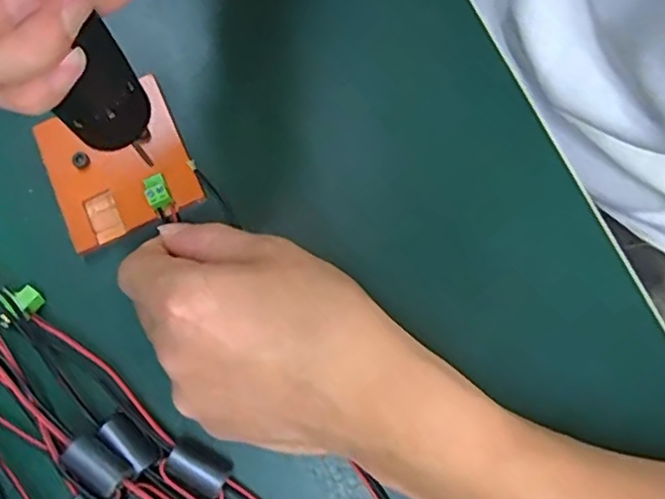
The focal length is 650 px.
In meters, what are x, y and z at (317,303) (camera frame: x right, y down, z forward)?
(-0.008, 0.020, 0.251)

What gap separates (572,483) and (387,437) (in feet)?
0.21

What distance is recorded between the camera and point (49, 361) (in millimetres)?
307

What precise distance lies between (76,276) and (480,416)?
0.21 metres

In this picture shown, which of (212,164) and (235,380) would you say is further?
(212,164)

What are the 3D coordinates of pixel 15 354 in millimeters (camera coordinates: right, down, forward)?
(-158, 52, 307)

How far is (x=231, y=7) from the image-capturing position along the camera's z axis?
0.35 m

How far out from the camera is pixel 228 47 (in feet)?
1.15

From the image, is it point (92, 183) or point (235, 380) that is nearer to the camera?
point (235, 380)

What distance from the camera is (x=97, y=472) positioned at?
0.906 feet

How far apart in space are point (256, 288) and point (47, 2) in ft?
0.42

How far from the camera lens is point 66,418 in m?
0.29

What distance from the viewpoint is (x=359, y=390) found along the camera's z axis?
241 mm

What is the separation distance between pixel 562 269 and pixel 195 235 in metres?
0.17

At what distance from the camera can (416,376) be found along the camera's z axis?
0.24m

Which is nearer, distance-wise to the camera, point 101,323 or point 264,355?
point 264,355

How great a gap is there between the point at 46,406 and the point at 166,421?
0.06m

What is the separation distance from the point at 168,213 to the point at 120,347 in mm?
72

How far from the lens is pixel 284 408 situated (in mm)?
251

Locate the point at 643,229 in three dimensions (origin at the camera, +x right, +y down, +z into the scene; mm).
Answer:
(199, -14, 455)

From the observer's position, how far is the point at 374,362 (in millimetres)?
244
